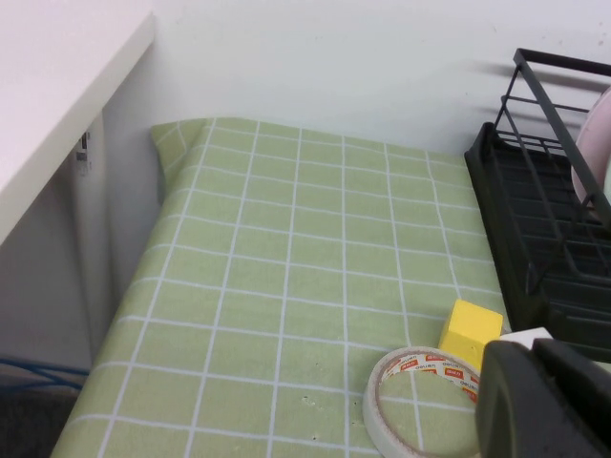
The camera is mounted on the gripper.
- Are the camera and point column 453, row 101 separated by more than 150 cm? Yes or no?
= No
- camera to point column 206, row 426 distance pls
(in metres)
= 0.367
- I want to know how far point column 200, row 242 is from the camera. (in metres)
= 0.499
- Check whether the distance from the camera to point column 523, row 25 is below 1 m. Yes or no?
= Yes
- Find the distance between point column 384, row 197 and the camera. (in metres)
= 0.597
